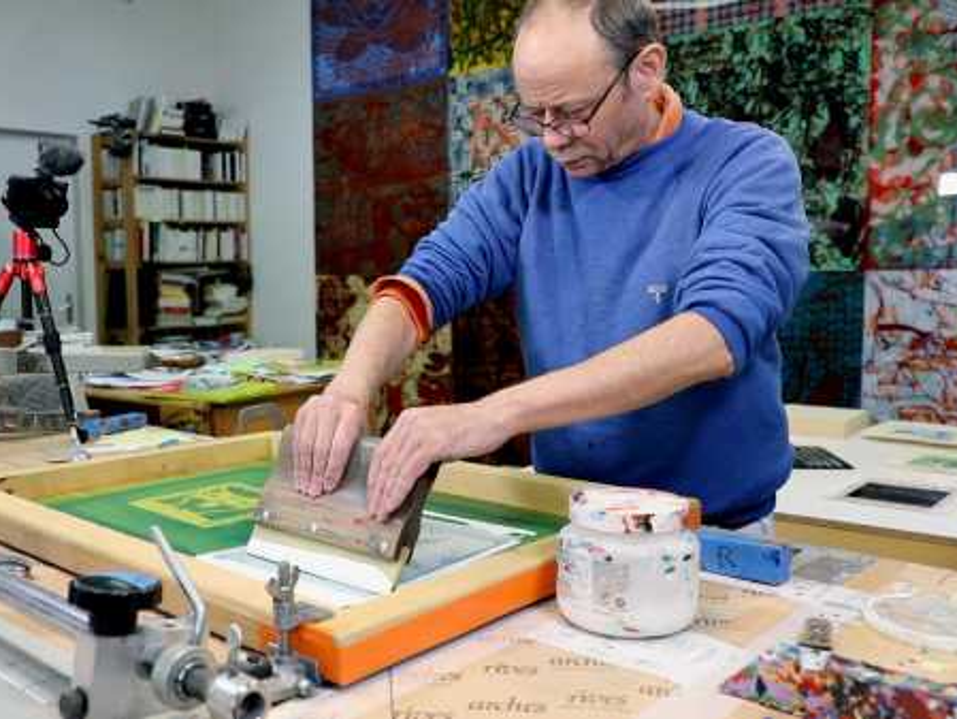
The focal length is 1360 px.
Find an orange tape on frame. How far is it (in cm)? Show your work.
Location: (420, 628)
Opposite edges: (265, 643), (555, 583)
Size in pixels = √((555 - 265)² + (643 - 583)²) = 296 px
Real size ≈ 27.6 cm
Distance from the camera = focal length · real size / size in pixels = 1360 · 27.6 / 296 = 126.8 cm
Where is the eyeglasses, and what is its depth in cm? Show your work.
Location: (563, 118)
Opposite edges: (521, 131), (638, 52)
Size in pixels = √((638 - 521)² + (131 - 52)²) = 141 px
Real size ≈ 18.9 cm
Distance from the camera = focal length · real size / size in pixels = 1360 · 18.9 / 141 = 182.3 cm
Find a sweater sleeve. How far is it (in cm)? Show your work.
Location: (749, 248)
Opposite edges: (734, 370), (768, 133)
Size in pixels = √((768 - 734)² + (370 - 133)²) = 239 px
Real size ≈ 28.3 cm
Distance from the camera = focal length · real size / size in pixels = 1360 · 28.3 / 239 = 161.0 cm
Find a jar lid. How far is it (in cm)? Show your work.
Location: (629, 510)
Opposite edges: (570, 506), (695, 515)
Size in pixels = √((695 - 570)² + (515 - 506)²) = 125 px
Real size ≈ 11.9 cm
Distance from the camera = focal length · real size / size in pixels = 1360 · 11.9 / 125 = 129.5 cm
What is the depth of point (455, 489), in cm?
175.5
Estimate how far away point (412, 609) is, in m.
1.257
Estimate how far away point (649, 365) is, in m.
1.498
